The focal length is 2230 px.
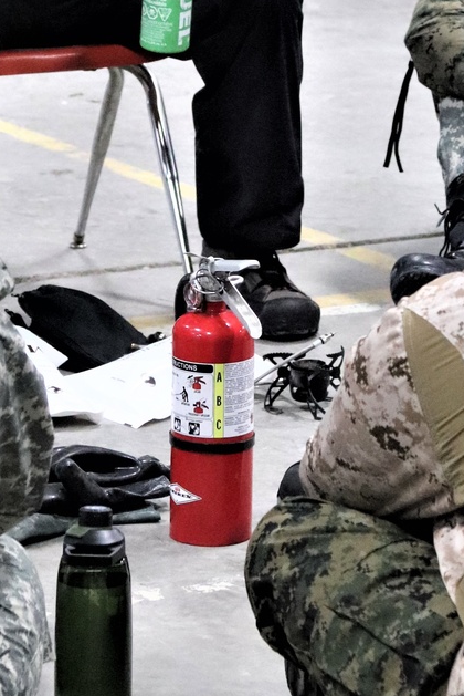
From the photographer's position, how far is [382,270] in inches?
199

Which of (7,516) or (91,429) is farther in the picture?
(91,429)

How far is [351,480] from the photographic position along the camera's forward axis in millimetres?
2771

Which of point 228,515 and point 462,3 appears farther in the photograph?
point 462,3

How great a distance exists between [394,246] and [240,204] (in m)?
0.67

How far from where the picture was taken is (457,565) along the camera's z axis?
2576 mm

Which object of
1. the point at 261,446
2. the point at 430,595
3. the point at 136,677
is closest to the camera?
the point at 430,595

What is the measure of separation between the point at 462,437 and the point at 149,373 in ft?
5.53

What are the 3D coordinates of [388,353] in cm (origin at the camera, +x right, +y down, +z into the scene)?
(18, 1, 256)

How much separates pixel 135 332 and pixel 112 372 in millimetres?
253

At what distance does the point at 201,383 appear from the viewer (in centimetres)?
347

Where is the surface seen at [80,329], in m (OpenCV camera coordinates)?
(-0.29, -0.04, 4.32)

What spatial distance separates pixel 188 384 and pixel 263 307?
1.07 metres

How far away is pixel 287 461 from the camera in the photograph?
394 cm

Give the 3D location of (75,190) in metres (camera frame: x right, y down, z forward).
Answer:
(-0.40, -0.40, 5.63)

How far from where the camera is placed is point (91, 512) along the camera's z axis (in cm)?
293

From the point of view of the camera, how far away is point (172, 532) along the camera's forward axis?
3.61 meters

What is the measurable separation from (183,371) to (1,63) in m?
1.31

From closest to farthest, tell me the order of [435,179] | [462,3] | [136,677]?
1. [136,677]
2. [462,3]
3. [435,179]

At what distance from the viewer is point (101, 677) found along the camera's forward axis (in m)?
2.94

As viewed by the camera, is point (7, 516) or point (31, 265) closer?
point (7, 516)

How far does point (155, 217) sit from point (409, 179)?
744 millimetres

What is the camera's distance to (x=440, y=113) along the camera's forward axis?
4.93 metres
